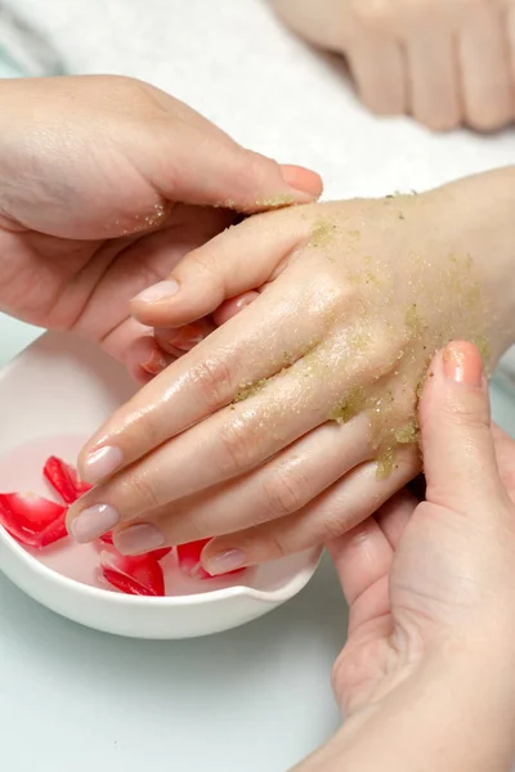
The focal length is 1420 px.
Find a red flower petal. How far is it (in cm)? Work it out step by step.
Position in the image: (195, 560)
Edges: (177, 550), (232, 575)
Span in pixels = √((232 − 177)² + (575 − 550)²) = 60 px
True span ≈ 1.7 cm
Distance = focal length × true span / span in pixels = 1420 × 1.7 / 60 = 40.2 cm
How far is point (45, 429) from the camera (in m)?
0.412
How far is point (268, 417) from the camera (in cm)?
34.7
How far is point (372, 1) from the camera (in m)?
0.473
